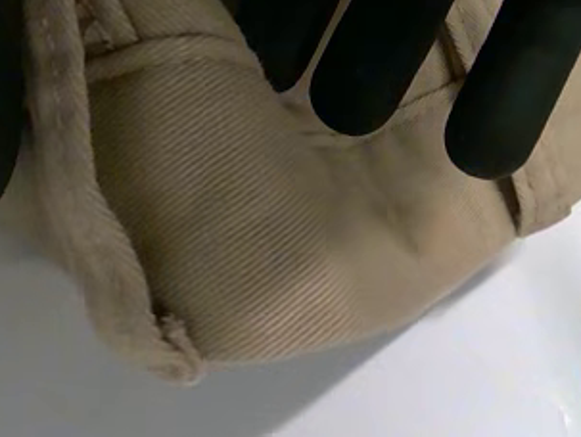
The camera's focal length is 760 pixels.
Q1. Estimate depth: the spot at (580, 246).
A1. 305 millimetres

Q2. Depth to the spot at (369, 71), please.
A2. 130 millimetres

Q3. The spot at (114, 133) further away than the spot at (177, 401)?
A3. Nope

